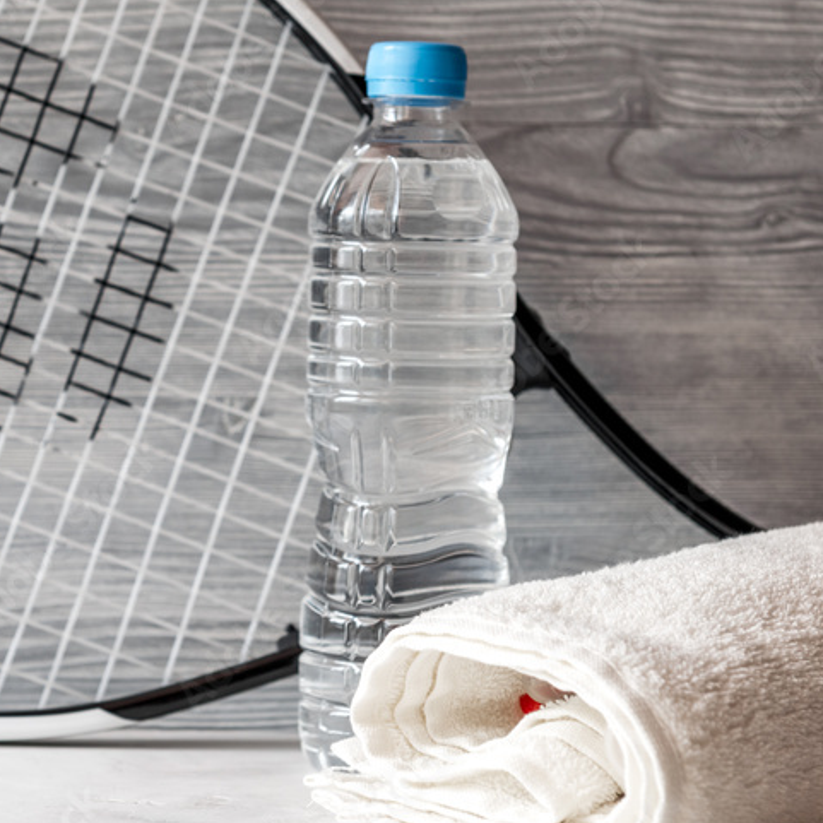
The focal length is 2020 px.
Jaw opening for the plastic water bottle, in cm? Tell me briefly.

Probably around 6 centimeters.

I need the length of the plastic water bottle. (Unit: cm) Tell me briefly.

Roughly 21 centimeters.

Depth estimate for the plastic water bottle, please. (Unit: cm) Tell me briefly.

Maybe 59 centimeters.

